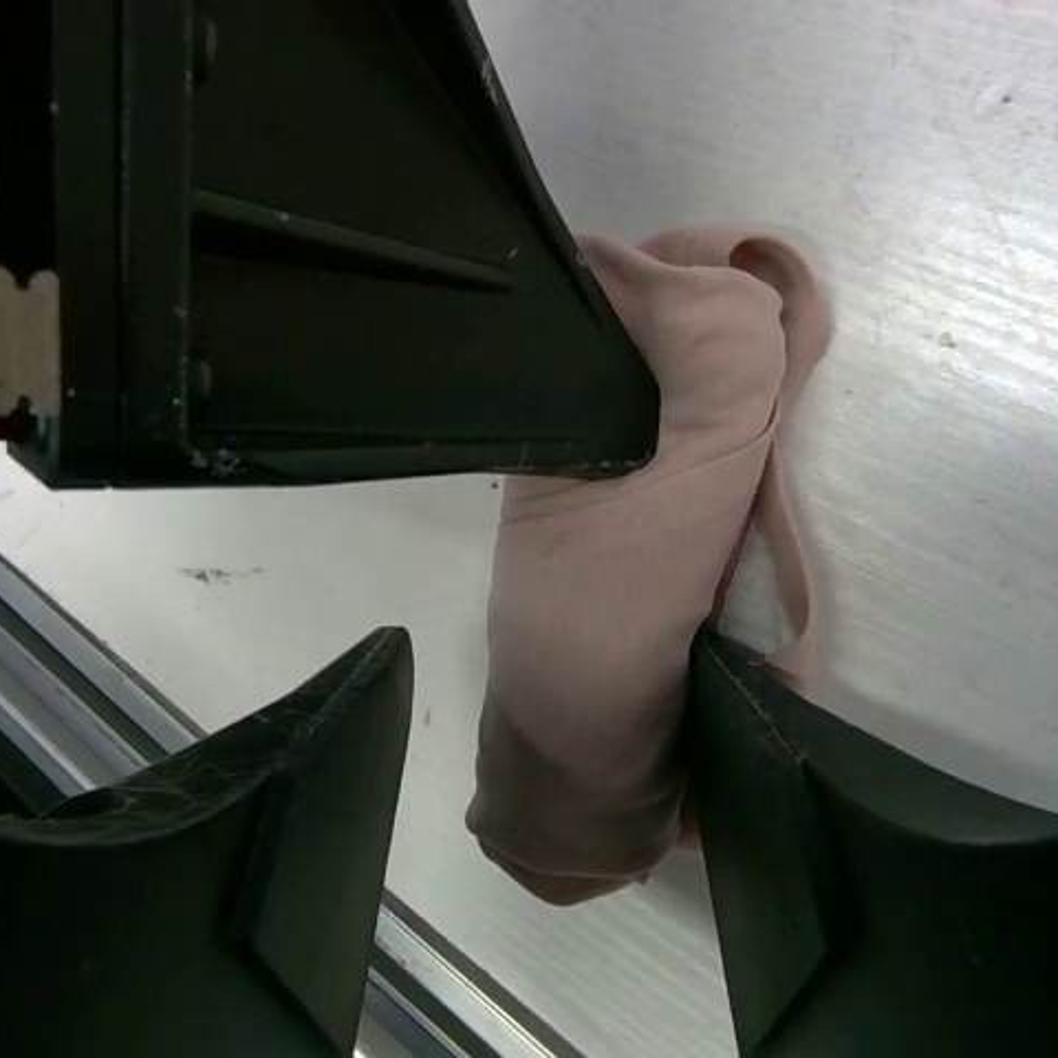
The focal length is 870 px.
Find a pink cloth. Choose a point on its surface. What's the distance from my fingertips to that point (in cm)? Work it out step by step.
Where the fingertips would meet: at (531, 635), depth: about 14.9 cm
Pink cloth: at (613, 571), depth: about 13.1 cm
Forward = object depth - fingertip depth = 13.1 - 14.9 = -1.8 cm
Right of the fingertips: about 1.3 cm
Down from the fingertips: about -1.2 cm
Distance = sqrt(forward^2 + right^2 + down^2) = sqrt((-1.8)^2 + 1.3^2 + (-1.2)^2) = 2.5 cm
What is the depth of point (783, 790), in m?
0.083
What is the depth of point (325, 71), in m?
0.086
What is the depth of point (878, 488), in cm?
13.7
